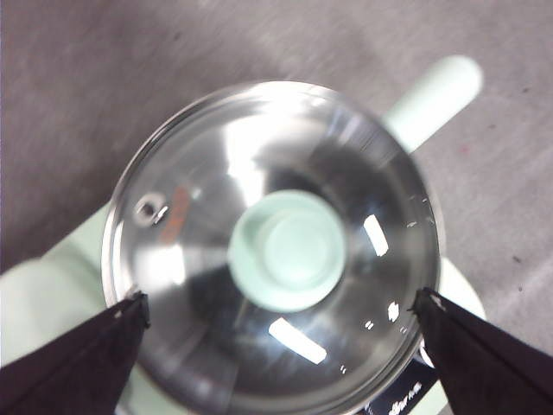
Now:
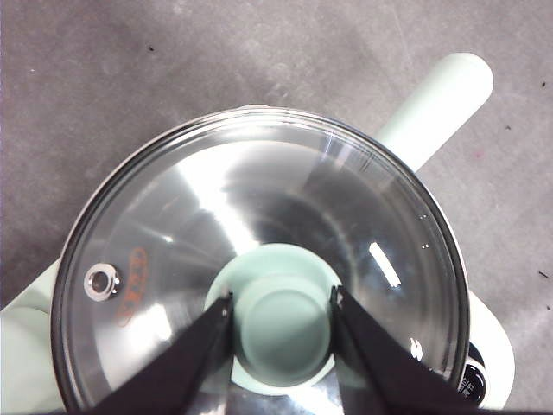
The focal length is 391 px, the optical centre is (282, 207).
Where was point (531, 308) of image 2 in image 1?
[505, 288]
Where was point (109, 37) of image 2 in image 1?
[139, 23]
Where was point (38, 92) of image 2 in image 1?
[73, 69]
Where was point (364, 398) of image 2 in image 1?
on the gripper
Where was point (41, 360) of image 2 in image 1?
[82, 297]
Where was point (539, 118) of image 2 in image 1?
[521, 120]
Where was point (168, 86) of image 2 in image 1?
[191, 71]
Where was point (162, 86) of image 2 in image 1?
[186, 71]
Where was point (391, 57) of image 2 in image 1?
[392, 57]
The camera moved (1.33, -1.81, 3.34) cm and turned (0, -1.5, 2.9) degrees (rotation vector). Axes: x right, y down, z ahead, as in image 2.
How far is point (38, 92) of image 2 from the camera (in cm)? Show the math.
Same point in image 1: (73, 69)
Lens distortion: small
With the camera's turn undone = (73, 69) rotated by (0, 1.5, -2.9) degrees = (79, 81)
Parallax in x = 79 - 38 = 41 px
Pixels from centre = 79 - 282 = -203 px
Depth = (focal length · move right - pixels from centre · move ahead) / parallax = (391 · 1.33 - (-203) · 3.34) / 41 = (520.03 - (-678.02)) / 41 = 1198.05 / 41 = 29.2 cm
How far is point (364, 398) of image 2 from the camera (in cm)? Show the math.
Same point in image 1: it moves with the camera, so can't triangulate
Depth ≈ 8.7 cm
